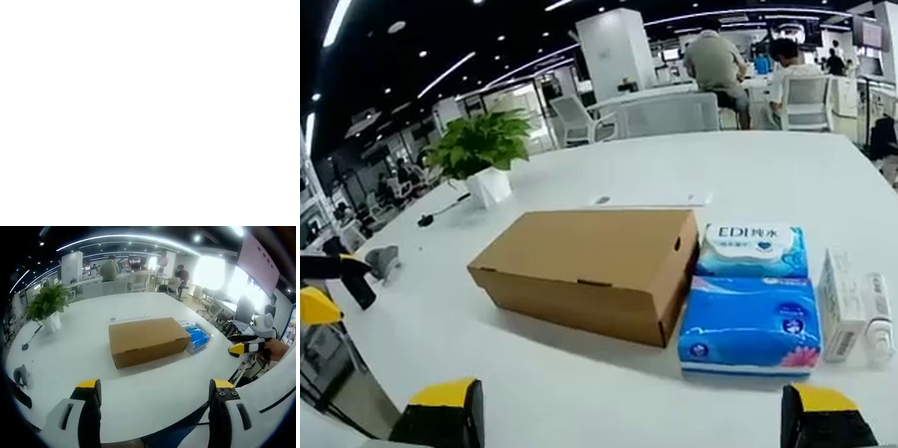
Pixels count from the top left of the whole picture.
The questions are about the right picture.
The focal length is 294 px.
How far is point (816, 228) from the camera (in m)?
0.41
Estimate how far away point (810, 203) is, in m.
0.47
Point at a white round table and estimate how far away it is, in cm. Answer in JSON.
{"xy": [572, 376], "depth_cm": 31.4}
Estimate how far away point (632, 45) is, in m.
4.03
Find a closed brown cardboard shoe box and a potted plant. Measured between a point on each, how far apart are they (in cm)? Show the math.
Closed brown cardboard shoe box: pixel (593, 265), depth ≈ 31.7 cm
Potted plant: pixel (482, 140), depth ≈ 79.6 cm
Difference in the image plane ≈ 54.0 cm
Depth difference = 79.6 - 31.7 = 47.9 cm
Total distance = √(difference in the image plane² + depth difference²) = √(54.0² + 47.9²) = 72.2 cm
